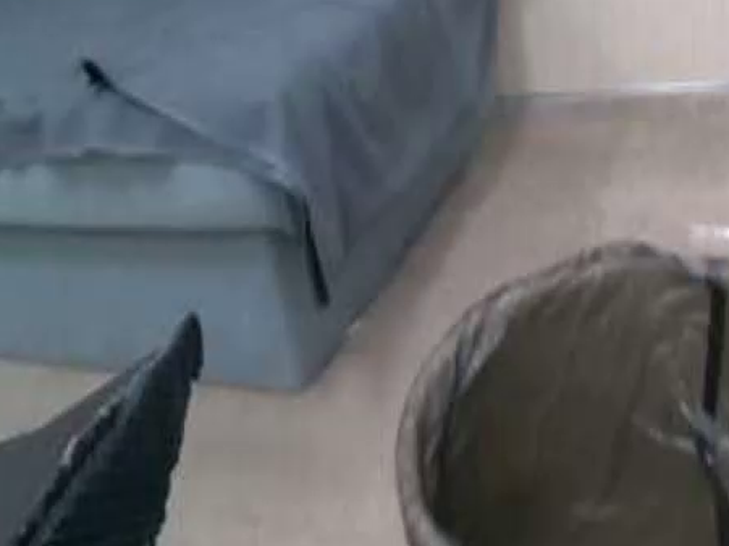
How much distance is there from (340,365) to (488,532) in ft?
1.923

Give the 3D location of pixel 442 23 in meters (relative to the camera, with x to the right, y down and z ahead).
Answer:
(0.116, -0.273, 1.169)

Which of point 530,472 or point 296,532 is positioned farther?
point 296,532

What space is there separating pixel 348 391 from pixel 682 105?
76.8 cm

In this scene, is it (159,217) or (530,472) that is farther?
(159,217)

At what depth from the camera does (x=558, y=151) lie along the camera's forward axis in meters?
1.345

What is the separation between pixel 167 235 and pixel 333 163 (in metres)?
0.218

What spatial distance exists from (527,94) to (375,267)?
1.928 feet

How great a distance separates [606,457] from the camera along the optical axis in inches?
19.17

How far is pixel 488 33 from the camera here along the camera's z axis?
136.4 cm

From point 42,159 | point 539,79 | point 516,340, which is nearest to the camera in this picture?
point 516,340

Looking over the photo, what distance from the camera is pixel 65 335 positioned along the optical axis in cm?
115.8

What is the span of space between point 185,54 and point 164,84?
7.0 cm

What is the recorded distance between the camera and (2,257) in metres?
1.139

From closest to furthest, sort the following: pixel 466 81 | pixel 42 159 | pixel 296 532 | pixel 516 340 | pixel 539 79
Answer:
pixel 516 340, pixel 296 532, pixel 42 159, pixel 466 81, pixel 539 79

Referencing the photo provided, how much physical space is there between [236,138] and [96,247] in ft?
0.954

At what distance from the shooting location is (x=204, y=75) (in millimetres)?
902

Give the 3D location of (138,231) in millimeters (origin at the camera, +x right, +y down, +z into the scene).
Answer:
(-270, -36, 1004)

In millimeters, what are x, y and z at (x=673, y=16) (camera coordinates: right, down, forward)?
(556, -346, 1392)

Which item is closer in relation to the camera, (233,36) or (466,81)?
(233,36)

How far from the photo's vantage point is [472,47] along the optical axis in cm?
125.9

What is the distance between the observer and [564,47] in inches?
58.85

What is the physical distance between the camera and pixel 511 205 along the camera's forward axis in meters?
1.231
